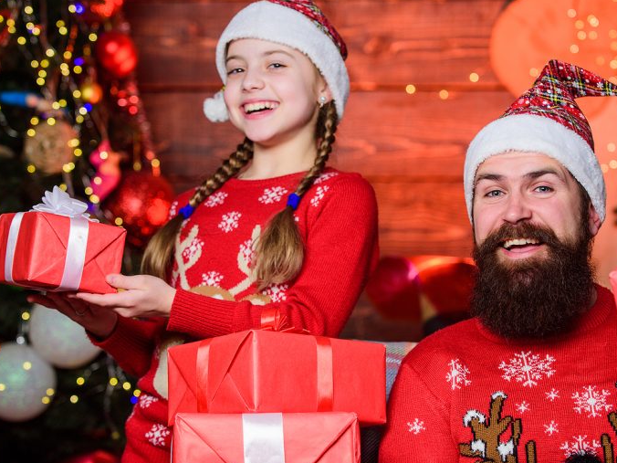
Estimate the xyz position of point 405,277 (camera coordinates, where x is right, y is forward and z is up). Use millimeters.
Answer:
(326, 3565, -153)

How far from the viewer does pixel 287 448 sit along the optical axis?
4.94 ft

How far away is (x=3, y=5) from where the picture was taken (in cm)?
350

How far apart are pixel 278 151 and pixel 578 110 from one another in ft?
1.98

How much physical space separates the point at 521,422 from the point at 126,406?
1891mm

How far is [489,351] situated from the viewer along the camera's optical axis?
6.31 feet

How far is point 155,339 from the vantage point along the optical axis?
215 centimetres

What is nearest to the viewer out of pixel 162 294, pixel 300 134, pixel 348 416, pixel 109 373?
pixel 348 416

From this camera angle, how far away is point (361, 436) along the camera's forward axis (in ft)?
6.56

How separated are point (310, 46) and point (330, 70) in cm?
7

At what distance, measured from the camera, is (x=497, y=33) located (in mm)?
4048

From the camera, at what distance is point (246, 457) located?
1504 millimetres

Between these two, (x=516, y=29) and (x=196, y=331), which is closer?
(x=196, y=331)

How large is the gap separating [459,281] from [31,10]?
1646mm

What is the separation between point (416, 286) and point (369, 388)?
192cm

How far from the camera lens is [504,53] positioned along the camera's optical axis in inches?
159

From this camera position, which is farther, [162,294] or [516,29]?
[516,29]

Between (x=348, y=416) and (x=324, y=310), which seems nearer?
(x=348, y=416)

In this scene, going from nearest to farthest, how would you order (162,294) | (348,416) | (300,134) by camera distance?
(348,416) < (162,294) < (300,134)

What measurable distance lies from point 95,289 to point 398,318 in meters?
1.94

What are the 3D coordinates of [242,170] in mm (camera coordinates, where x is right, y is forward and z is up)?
(-142, 2295, 131)

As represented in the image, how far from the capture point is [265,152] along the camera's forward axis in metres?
2.19

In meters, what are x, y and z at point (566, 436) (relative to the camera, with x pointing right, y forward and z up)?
(0.43, 1.77, -0.34)
